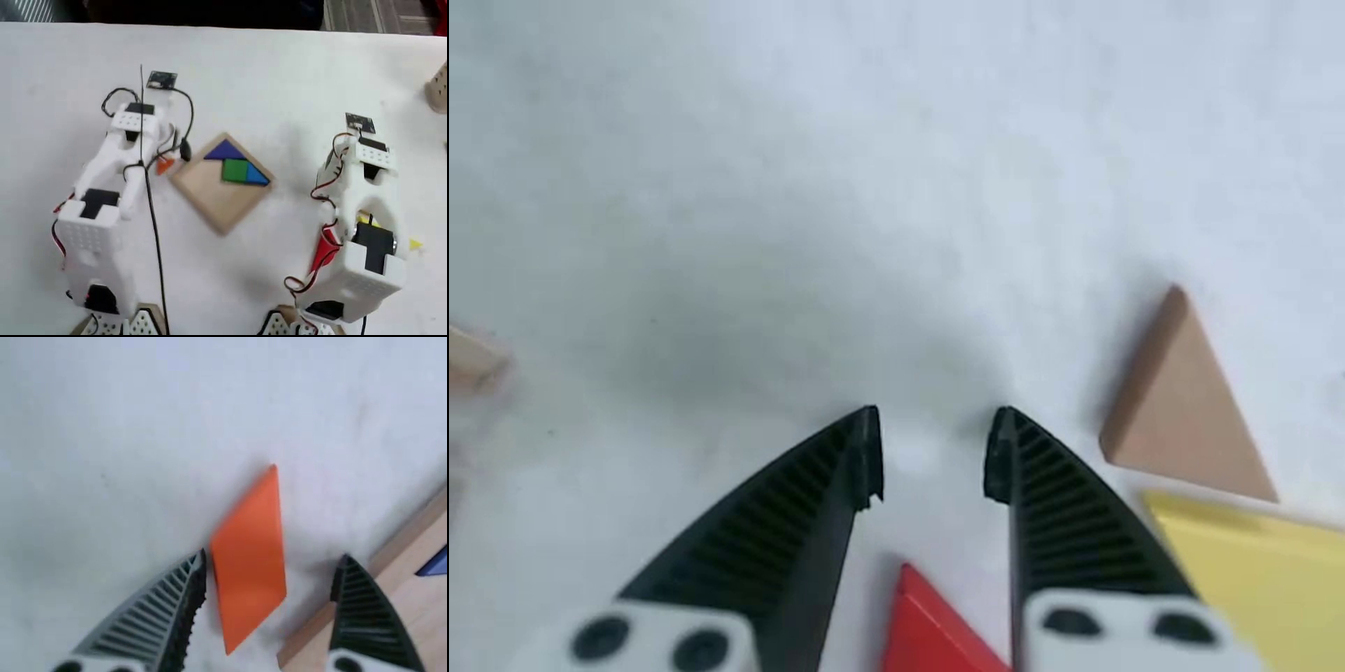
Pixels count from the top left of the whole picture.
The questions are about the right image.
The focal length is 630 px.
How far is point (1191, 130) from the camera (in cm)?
9.6
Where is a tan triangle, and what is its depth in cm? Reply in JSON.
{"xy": [1177, 399], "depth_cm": 10.9}
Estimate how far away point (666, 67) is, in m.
0.098
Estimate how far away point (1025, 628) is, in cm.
7.6
